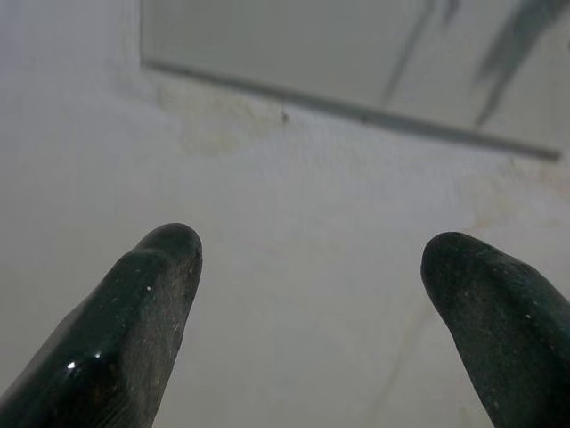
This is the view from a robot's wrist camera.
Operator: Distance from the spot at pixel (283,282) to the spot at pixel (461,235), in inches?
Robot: Close to 9.8 inches.
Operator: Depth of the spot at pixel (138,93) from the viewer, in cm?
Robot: About 24.0 centimetres.
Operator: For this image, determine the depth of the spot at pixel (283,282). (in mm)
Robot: It's roughly 333 millimetres from the lens.
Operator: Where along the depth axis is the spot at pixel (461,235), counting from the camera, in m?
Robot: 0.096 metres, roughly.
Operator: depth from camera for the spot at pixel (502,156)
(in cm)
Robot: 27.2 centimetres.
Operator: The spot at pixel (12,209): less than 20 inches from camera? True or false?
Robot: True.
